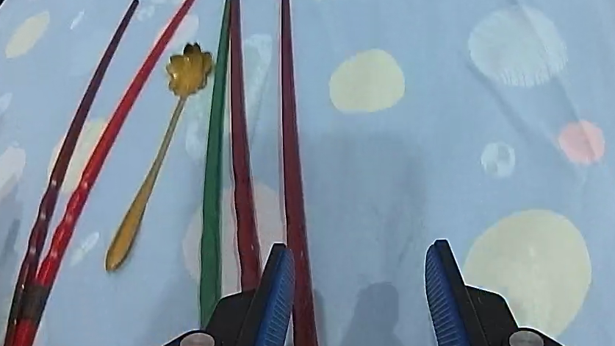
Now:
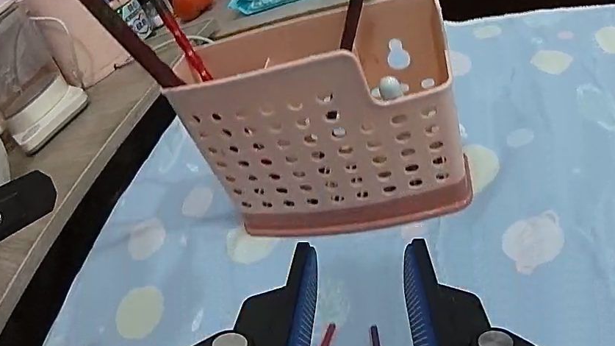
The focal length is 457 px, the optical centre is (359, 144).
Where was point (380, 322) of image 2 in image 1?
out of view
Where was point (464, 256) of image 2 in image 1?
out of view
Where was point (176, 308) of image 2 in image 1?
[60, 17]
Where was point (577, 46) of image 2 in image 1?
out of view
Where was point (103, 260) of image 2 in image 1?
[4, 13]
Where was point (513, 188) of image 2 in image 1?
out of view
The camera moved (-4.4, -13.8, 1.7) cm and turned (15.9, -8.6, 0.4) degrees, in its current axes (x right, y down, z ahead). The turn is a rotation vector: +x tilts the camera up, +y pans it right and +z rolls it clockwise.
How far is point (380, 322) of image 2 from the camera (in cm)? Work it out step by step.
In image 1: out of view, so can't triangulate
Depth ≈ 27.1 cm
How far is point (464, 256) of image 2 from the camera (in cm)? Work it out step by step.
In image 1: out of view, so can't triangulate
Depth ≈ 28.8 cm
